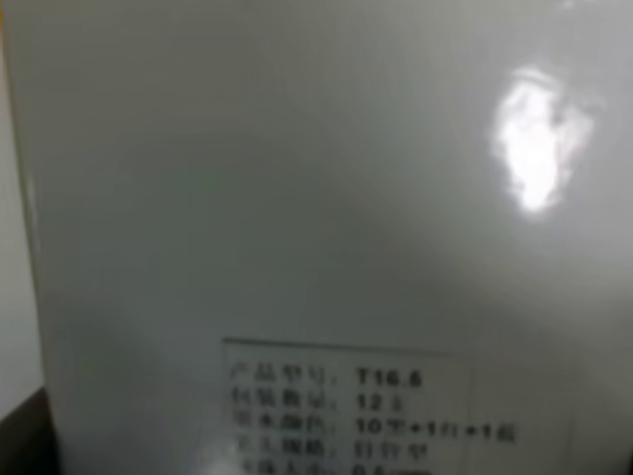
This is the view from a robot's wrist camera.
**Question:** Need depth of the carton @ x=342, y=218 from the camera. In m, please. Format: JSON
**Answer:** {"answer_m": 0.076}

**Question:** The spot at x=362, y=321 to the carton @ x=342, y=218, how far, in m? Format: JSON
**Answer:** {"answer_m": 0.011}

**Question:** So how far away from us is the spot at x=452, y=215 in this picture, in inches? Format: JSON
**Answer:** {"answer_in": 3.0}

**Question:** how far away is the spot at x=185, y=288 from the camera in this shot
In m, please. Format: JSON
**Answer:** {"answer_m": 0.078}

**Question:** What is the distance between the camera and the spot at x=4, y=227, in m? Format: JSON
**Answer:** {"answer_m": 0.336}

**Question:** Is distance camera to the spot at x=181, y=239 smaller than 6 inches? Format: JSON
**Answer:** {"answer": true}

